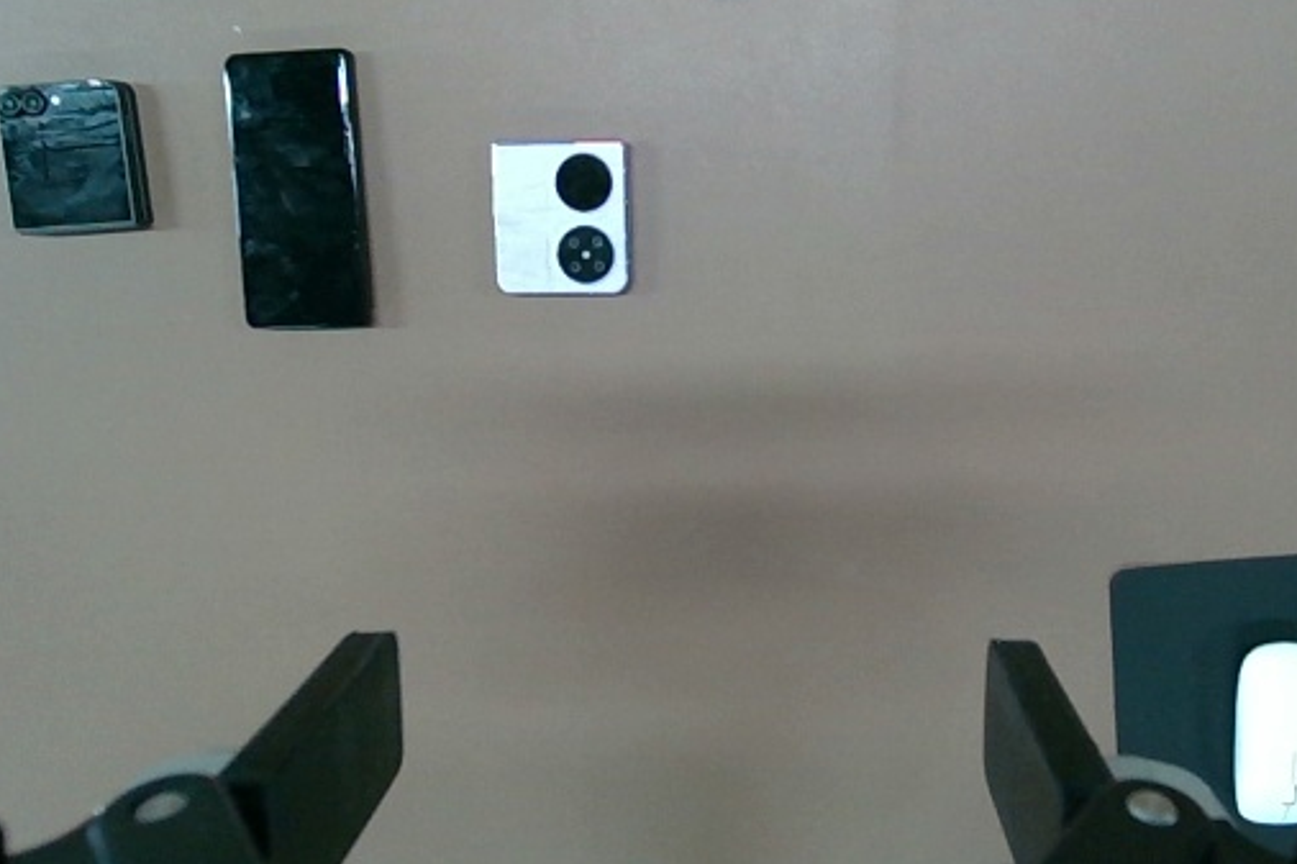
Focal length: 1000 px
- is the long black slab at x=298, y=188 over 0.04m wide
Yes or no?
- Yes
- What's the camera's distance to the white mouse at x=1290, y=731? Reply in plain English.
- Relative to the camera, the white mouse at x=1290, y=731 sits at a depth of 56.7cm.
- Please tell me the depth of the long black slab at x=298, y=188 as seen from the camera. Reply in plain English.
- The distance between the lens and the long black slab at x=298, y=188 is 56.3cm.
